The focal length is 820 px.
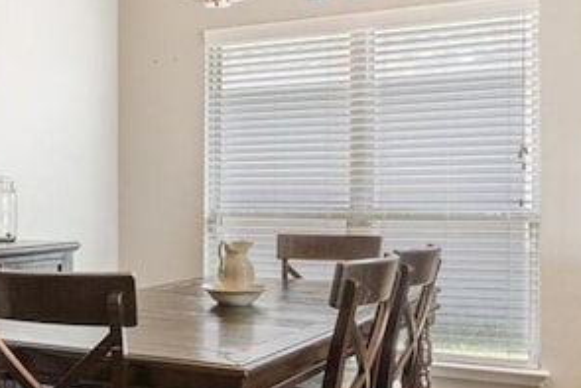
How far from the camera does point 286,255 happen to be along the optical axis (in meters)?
3.78

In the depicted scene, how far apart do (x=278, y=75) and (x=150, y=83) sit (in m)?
0.84

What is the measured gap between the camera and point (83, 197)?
15.6ft

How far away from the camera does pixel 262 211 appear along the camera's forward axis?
4.74 metres

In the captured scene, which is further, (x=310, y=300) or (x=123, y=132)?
(x=123, y=132)

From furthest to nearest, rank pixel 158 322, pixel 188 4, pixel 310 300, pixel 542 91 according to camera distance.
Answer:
pixel 188 4 → pixel 542 91 → pixel 310 300 → pixel 158 322

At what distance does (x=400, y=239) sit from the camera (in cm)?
445

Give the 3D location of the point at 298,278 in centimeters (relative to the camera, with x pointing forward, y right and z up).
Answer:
(381, 3, -39)

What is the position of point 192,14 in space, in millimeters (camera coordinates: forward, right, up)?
(4883, -591, 1072)

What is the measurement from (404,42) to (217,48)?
1105mm

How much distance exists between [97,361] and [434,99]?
2.90m

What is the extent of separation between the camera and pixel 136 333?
7.12ft

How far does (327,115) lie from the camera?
15.0ft

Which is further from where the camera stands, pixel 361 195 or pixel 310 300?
pixel 361 195

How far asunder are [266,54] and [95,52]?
104 centimetres

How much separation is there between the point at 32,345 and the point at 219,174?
9.59 feet

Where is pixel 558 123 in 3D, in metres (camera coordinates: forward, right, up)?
(4.12, 1.24, 0.34)

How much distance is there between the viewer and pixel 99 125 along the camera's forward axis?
490 cm

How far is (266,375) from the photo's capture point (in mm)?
1919

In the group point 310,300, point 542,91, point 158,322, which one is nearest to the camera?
point 158,322

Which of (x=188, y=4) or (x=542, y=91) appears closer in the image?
(x=542, y=91)

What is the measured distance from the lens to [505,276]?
4.24 metres

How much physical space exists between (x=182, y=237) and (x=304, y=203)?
0.81 meters
